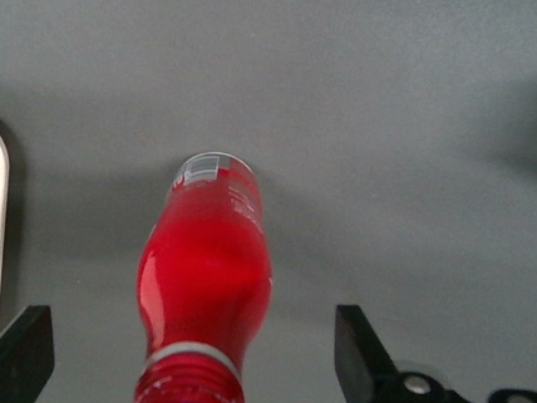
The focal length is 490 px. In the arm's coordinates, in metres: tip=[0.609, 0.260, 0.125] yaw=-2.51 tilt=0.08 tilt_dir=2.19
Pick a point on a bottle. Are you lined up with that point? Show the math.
Bottle: at (203, 285)
Spot straight below the gripper: (188, 314)
Offset right in the image ≈ 0.006 m
Offset up in the image ≈ 0.009 m
Image right, in the arm's axes = (cos(yaw), sin(yaw)) = (cos(-2.51), sin(-2.51)) = (-0.807, -0.590)
Image up, in the arm's axes = (-sin(yaw), cos(yaw)) = (0.590, -0.807)
Move = offset right × image right + offset up × image up = 0.006 × (-0.807, -0.590) + 0.009 × (0.590, -0.807) = (0.000, -0.011) m
Goal = tip + move = (0.609, 0.260) + (0.000, -0.011) = (0.609, 0.249) m
Length of the move = √(0.000² + (-0.011)²) = 0.011 m
Lined up (within 0.02 m)? 0.011 < 0.02, so yes
